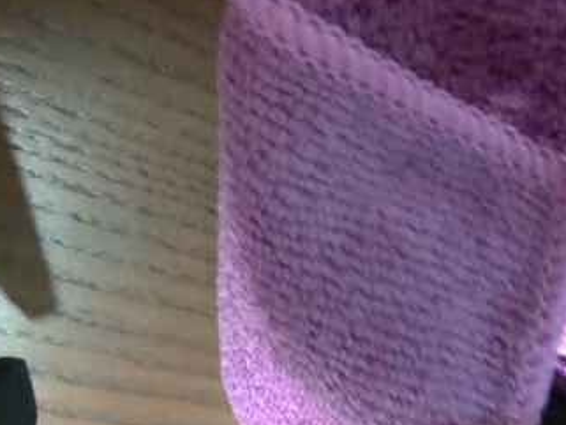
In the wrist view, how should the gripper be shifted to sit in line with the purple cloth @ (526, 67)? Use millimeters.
right by 42 mm, up by 50 mm
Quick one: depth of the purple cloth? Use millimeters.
89 mm
